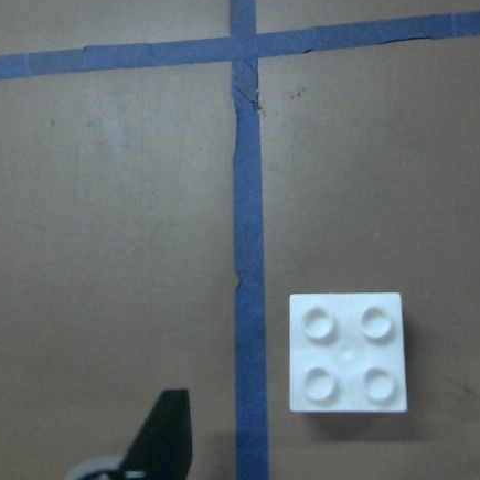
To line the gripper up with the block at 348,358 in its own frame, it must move 0.8 inches up.
